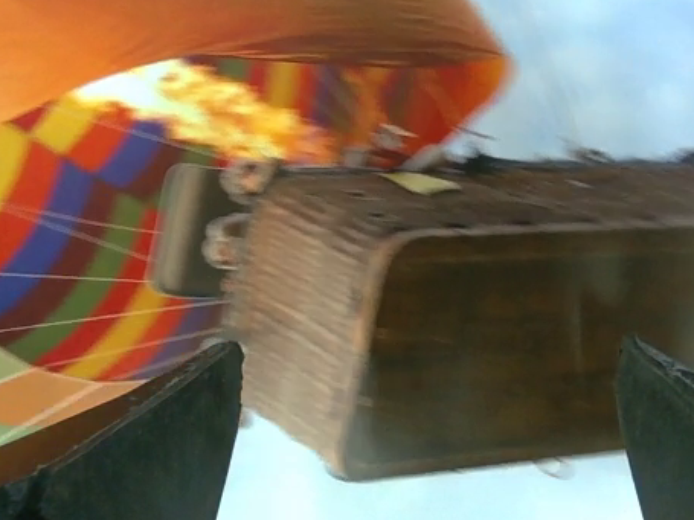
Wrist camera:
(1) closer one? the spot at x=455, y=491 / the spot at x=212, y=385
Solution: the spot at x=212, y=385
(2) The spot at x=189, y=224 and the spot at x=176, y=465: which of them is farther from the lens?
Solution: the spot at x=189, y=224
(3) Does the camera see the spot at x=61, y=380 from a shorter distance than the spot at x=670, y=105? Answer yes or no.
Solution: no
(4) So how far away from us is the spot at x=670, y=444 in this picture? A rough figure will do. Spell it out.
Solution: eleven centimetres
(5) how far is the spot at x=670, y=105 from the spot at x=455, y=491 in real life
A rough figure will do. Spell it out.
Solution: thirteen centimetres
